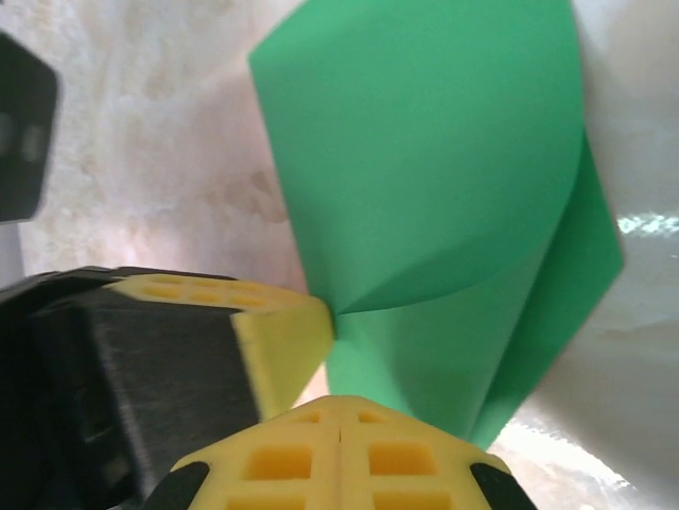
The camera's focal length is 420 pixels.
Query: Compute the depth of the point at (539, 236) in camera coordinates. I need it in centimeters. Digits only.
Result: 9.0
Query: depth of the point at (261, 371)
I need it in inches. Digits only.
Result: 3.7
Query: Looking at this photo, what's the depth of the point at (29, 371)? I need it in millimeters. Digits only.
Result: 86
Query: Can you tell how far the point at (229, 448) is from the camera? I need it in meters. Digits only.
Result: 0.068
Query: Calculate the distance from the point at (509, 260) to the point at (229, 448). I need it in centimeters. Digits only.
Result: 7.0
